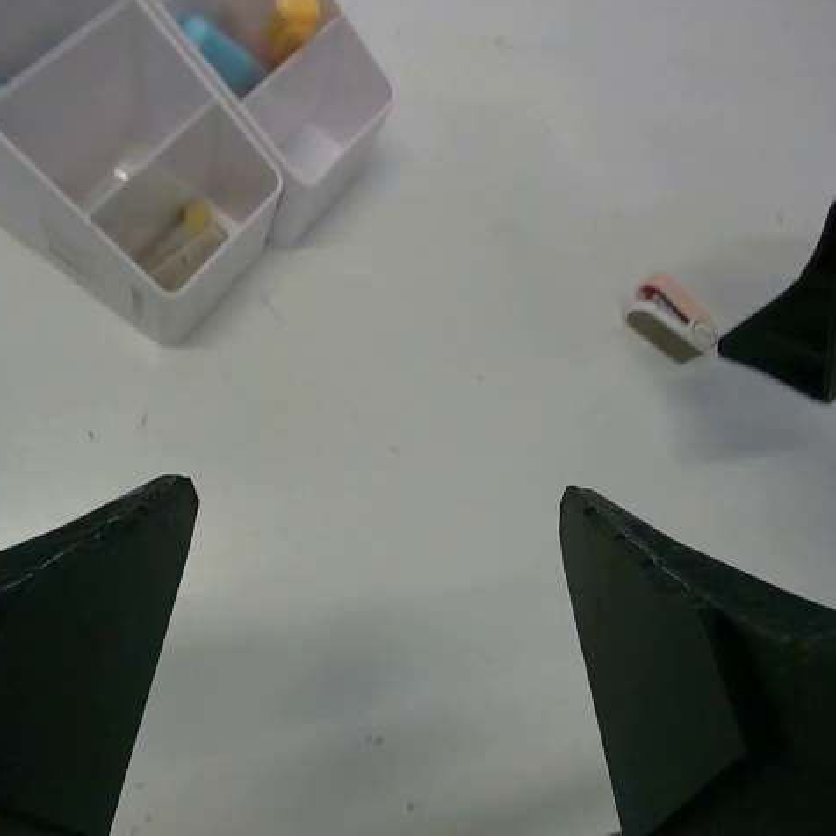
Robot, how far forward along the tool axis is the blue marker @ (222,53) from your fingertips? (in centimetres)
28.3 cm
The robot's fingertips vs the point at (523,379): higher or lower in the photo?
lower
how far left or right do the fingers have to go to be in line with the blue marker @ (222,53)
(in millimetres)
87 mm to the left
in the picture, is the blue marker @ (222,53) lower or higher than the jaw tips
higher
